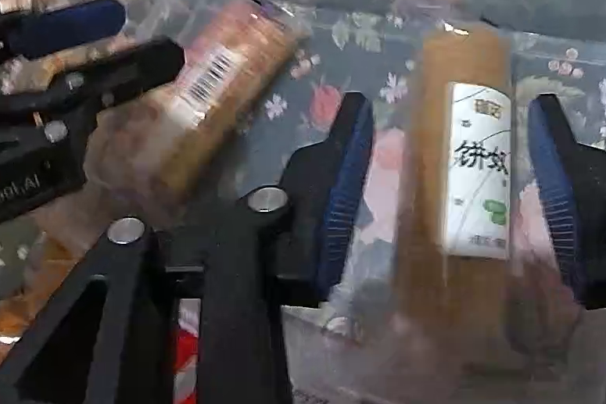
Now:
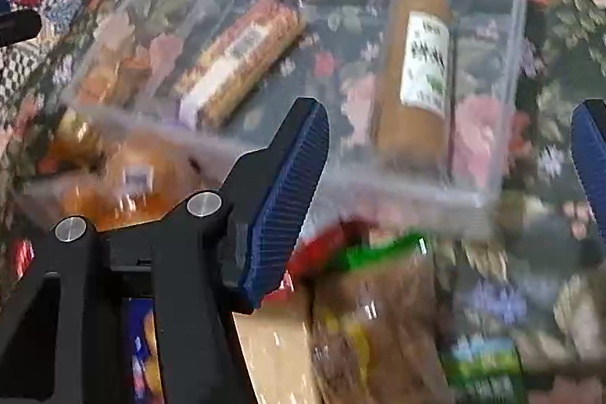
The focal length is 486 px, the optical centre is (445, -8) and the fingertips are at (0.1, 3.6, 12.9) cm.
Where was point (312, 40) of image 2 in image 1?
[309, 63]
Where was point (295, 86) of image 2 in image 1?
[286, 136]
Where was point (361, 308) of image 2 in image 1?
out of view
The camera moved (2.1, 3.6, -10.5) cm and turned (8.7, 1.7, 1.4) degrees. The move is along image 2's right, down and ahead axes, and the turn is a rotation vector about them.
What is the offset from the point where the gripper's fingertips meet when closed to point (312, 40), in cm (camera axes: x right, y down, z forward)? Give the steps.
Match in image 1: (309, 63)
Lens distortion: small
With the camera's turn undone = (309, 63) rotated by (-8.7, -1.7, -1.4) degrees = (291, 145)
Shift in y = 145 - 40 = 105 px
Pixels from centre = 145 - (-8) = 153 px
Depth = (focal length * move down - pixels from centre * move ahead) / shift = (486 * 3.6 - 153 * (-10.5)) / 105 = (1749.6 - (-1606.5)) / 105 = 3356.1 / 105 = 32.0 cm
Right of the camera ≈ -9.1 cm
Down from the camera ≈ 3.2 cm
From the fingertips = (right, down, depth) - fingertips = (-9.1, 3.2, 32.0) - (0.1, 3.6, 12.9) = (-9.2, -0.4, 19.1) cm
Would the fingertips close on that exact spot? no
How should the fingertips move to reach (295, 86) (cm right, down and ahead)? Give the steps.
Match in image 1: (286, 136)
Lens distortion: significant, but it mostly cancels in the depth
With the camera's turn undone = (286, 136) rotated by (-8.7, -1.7, -1.4) degrees = (264, 227)
Shift in y = 227 - 86 = 141 px
Pixels from centre = 227 - (-8) = 235 px
Depth = (focal length * move down - pixels from centre * move ahead) / shift = (486 * 3.6 - 235 * (-10.5)) / 141 = (1749.6 - (-2467.5)) / 141 = 4217.1 / 141 = 29.9 cm
Right of the camera ≈ -9.7 cm
Down from the camera ≈ 6.1 cm
From the fingertips = (right, down, depth) - fingertips = (-9.7, 6.1, 29.9) - (0.1, 3.6, 12.9) = (-9.8, 2.5, 17.0) cm
Would the fingertips close on that exact spot? no
